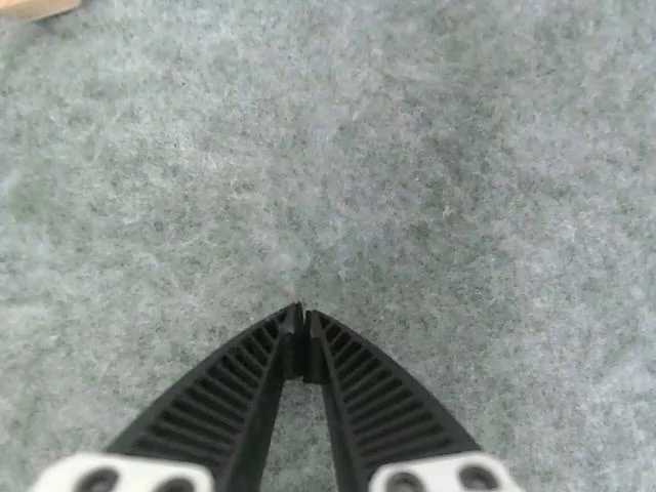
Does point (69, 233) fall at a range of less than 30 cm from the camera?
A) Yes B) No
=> A
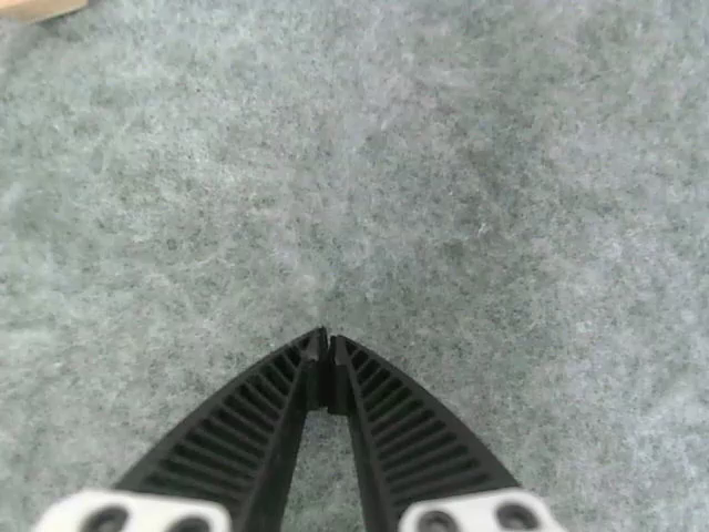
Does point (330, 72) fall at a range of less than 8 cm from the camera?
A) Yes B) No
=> B
